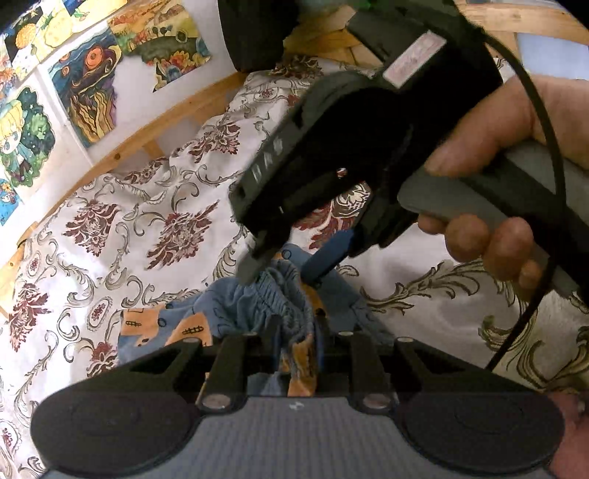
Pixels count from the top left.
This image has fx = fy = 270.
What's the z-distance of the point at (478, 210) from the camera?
The point at (478, 210) sits about 0.091 m away.
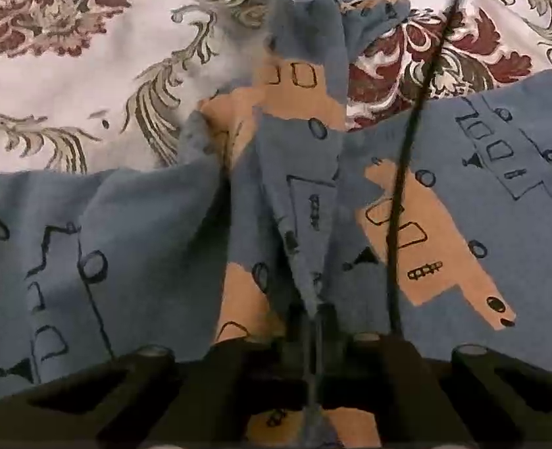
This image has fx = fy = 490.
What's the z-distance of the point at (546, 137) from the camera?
The point at (546, 137) sits about 0.239 m away.
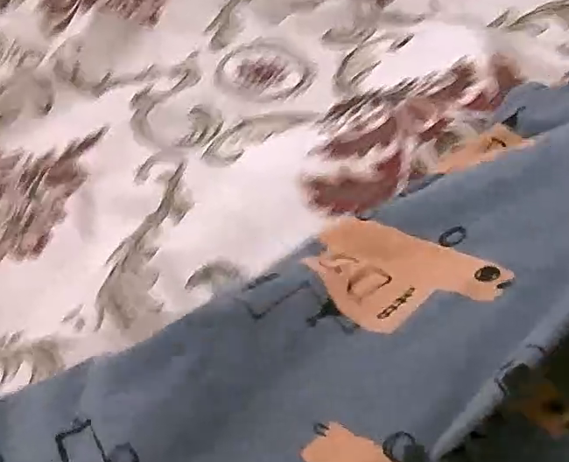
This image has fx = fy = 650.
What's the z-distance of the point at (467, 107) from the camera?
The point at (467, 107) sits about 0.334 m away.
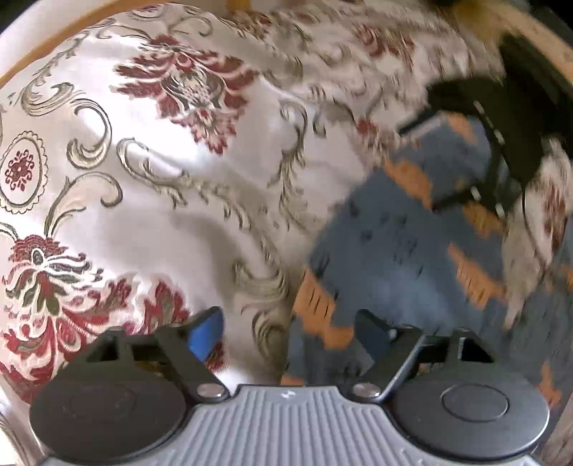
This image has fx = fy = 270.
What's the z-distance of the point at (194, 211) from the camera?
The point at (194, 211) sits about 0.188 m away.
